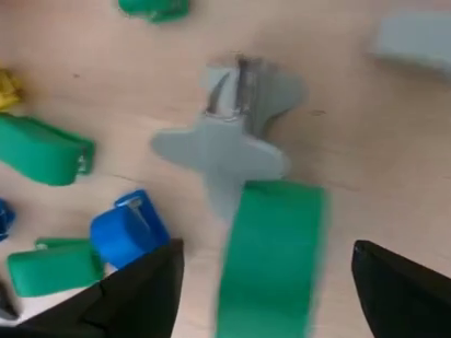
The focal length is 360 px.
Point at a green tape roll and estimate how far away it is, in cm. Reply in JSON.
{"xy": [270, 274], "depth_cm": 9.2}
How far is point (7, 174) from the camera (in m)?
0.161
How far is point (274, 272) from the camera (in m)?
0.092
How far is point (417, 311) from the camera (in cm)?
7.4
